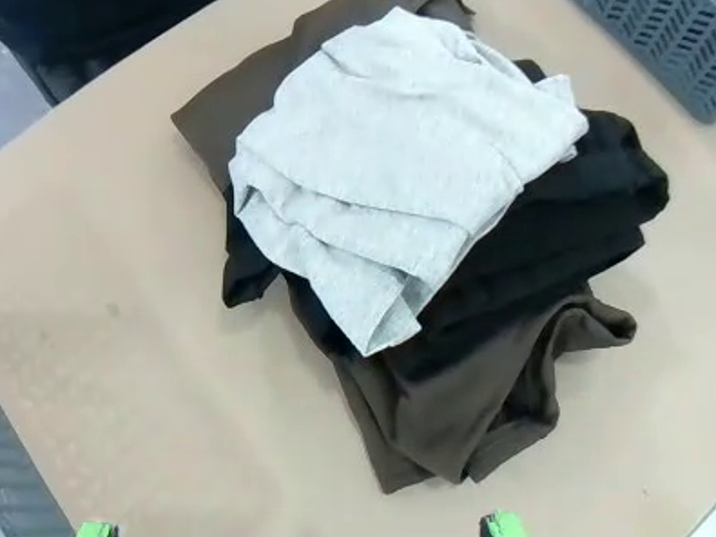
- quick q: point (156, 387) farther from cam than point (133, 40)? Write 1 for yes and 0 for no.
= 0
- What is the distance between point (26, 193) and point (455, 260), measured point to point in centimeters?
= 35.9
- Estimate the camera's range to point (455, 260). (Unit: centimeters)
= 35.2
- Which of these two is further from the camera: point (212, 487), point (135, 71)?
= point (135, 71)
